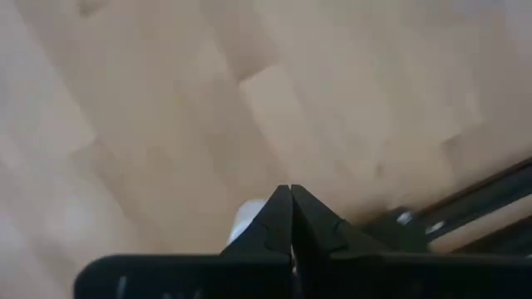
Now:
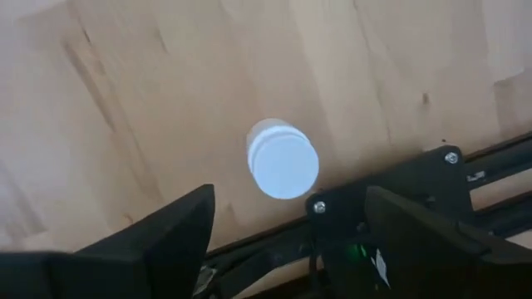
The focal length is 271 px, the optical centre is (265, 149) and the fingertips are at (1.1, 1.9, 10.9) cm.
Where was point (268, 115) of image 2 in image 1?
[247, 198]
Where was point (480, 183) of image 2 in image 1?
[439, 234]
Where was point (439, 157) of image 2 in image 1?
[393, 219]
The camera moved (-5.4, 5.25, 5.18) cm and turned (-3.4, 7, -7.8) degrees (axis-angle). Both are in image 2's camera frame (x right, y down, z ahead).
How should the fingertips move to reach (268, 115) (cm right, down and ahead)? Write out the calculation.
In image 1: (247, 198)
Lens distortion: small
Without the rotation = (247, 198) rotated by (3.4, -7, 7.8) degrees = (208, 177)
Parallax in y = 177 − 115 = 62 px
Pixels from centre = 177 − 149 = 28 px
Depth = (focal length × move down − pixels from centre × move ahead) / parallax = (271 × 5.25 − 28 × 5.18) / 62 = (1422.75 − 145.04) / 62 = 1277.71 / 62 = 20.6 cm
Right of the camera = (x − centre x) × depth / focal length = (268 − 265) × 20.6 / 271 = 0.2 cm
Down from the camera = (y − centre y) × depth / focal length = (115 − 149) × 20.6 / 271 = -2.6 cm
Offset = (right, down, depth) − fingertips = (0.2, -2.6, 20.6) − (1.1, 1.9, 10.9) = (-0.9, -4.5, 9.7) cm
Would closing now pinch that exact spot? no
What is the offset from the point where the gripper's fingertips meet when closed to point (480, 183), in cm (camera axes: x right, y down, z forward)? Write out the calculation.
In image 1: (439, 234)
Lens distortion: small
Without the rotation = (439, 234) rotated by (3.4, -7, 7.8) degrees = (382, 231)
Parallax in x = 382 − 480 = -98 px
Pixels from centre = 382 − 265 = 117 px
Depth = (focal length × move right − pixels from centre × move ahead) / parallax = (271 × (-5.4) − 117 × 5.18) / (-98) = (-1463.4 − 606.06) / (-98) = -2069.46 / (-98) = 21.1 cm
Right of the camera ≈ 17.0 cm
Down from the camera ≈ 2.7 cm
Offset = (right, down, depth) − fingertips = (17.0, 2.7, 21.1) − (1.1, 1.9, 10.9) = (15.9, 0.8, 10.2) cm
Would closing now pinch that exact spot? no
